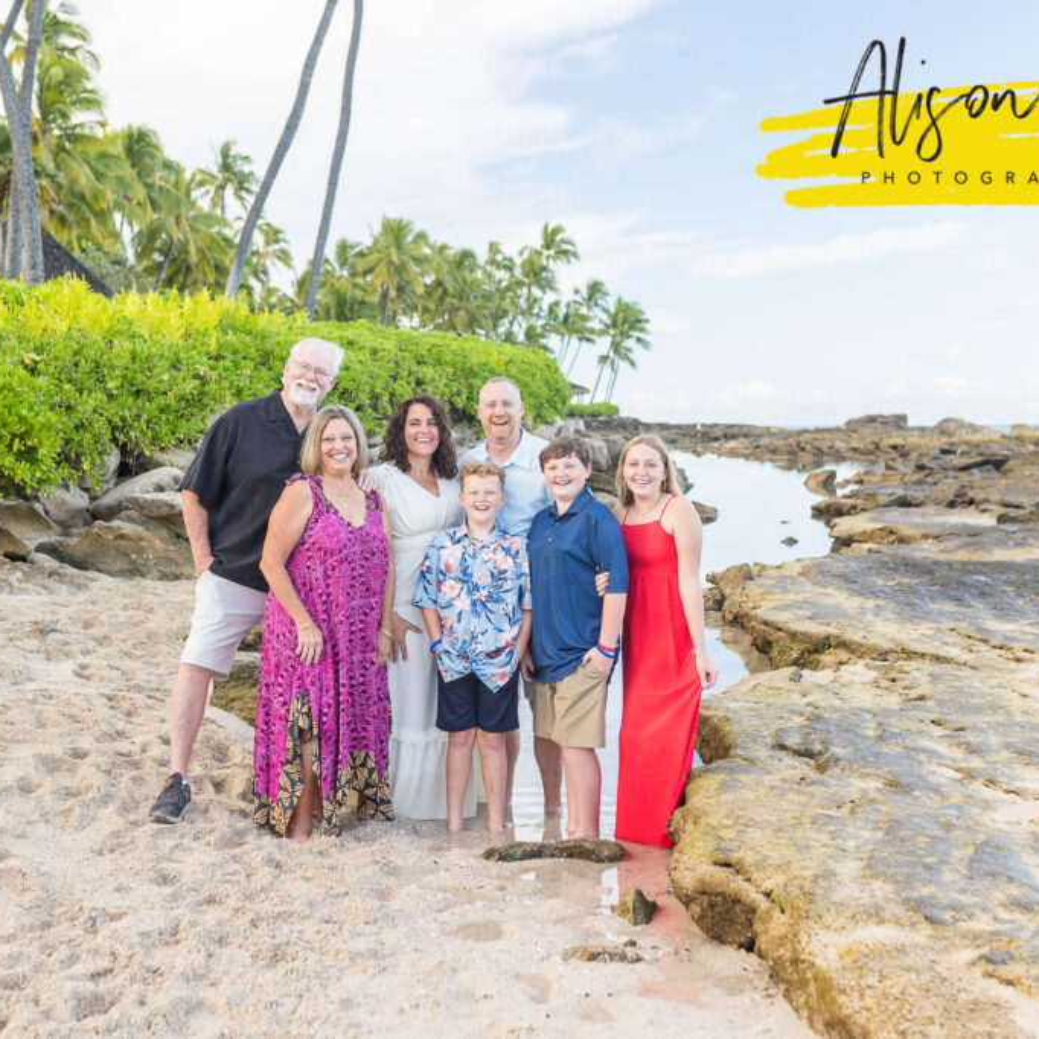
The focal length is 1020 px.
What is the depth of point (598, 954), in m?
3.605
